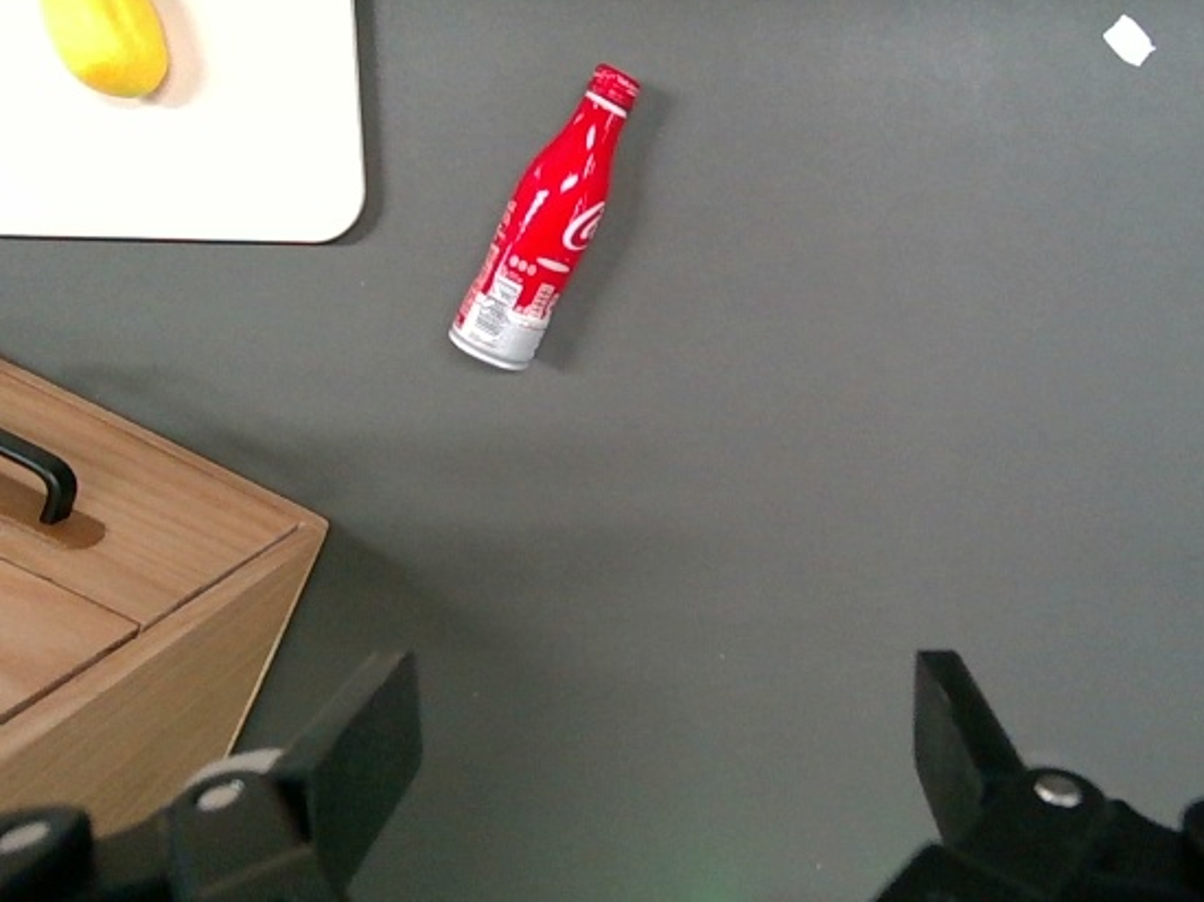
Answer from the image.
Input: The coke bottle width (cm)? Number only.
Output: 5.2
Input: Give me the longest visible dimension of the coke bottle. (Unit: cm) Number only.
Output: 18.7
